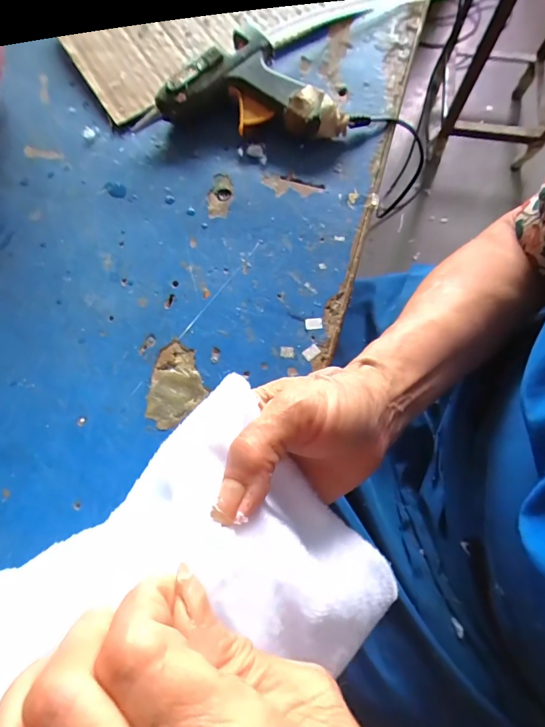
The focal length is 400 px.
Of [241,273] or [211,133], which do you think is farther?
[211,133]

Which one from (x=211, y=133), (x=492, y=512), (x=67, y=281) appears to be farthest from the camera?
(x=211, y=133)

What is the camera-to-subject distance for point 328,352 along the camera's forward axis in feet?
0.93

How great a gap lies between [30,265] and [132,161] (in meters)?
0.12

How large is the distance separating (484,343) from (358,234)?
0.399 ft

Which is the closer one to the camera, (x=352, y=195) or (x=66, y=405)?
(x=66, y=405)

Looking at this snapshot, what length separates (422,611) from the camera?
0.28 m

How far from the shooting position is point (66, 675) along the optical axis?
8.9 cm

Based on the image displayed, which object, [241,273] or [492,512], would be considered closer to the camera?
[492,512]

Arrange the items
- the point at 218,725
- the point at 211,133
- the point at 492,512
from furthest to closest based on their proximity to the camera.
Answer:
1. the point at 211,133
2. the point at 492,512
3. the point at 218,725

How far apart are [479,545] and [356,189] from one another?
276 millimetres

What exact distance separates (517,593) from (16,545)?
303mm

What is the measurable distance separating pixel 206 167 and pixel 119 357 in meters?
0.17

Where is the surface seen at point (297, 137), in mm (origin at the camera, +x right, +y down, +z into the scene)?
(21, -190, 331)

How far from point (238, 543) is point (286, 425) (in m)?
0.05

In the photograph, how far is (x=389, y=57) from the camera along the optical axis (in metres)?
0.34

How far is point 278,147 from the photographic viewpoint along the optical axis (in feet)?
1.08

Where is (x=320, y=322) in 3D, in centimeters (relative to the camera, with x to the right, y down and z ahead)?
(3.5, -3.0, 28.6)

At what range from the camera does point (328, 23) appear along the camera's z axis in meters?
0.36

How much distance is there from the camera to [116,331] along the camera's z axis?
0.949 ft

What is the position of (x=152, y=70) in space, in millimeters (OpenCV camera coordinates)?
(-107, -262, 354)

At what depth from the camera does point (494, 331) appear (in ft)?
0.87

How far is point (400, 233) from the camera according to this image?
1.05 m
